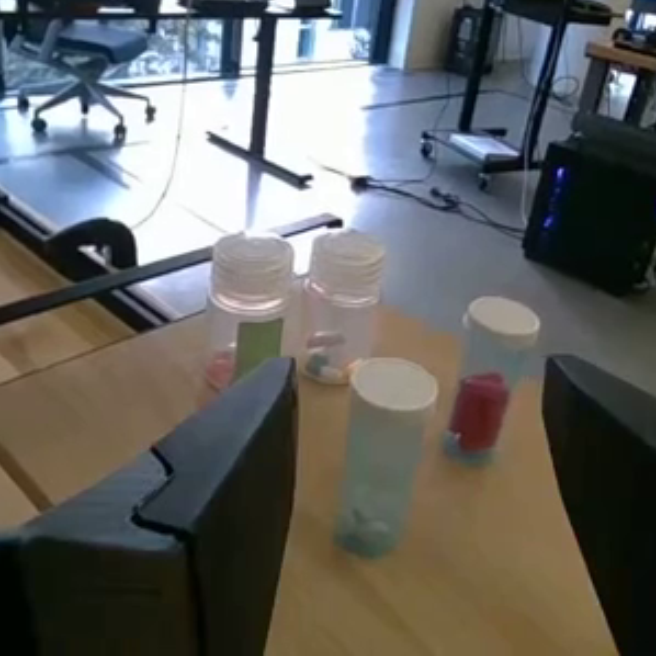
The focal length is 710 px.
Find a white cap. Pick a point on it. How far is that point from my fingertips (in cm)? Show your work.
Where the fingertips would meet: pixel (434, 381), depth: about 10.9 cm
White cap: pixel (499, 314), depth: about 25.9 cm
Ahead = object depth - fingertip depth = 25.9 - 10.9 = 15.0 cm
Right of the fingertips: about 3.8 cm
Down from the fingertips: about 0.1 cm
Distance = sqrt(ahead^2 + right^2 + down^2) = sqrt(15.0^2 + 3.8^2 + 0.1^2) = 15.5 cm
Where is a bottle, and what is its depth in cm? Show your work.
Position in the image: (338, 290)
Edges: (333, 383), (348, 230)
Size in the image = sqrt((348 - 333)^2 + (383 - 230)^2) = 154 px
Actual size: about 6.8 cm
Distance = focal length * actual size / size in the image = 710 * 6.8 / 154 = 31.4 cm
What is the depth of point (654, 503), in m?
0.075
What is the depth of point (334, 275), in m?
0.291
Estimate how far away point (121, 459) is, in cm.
25.0
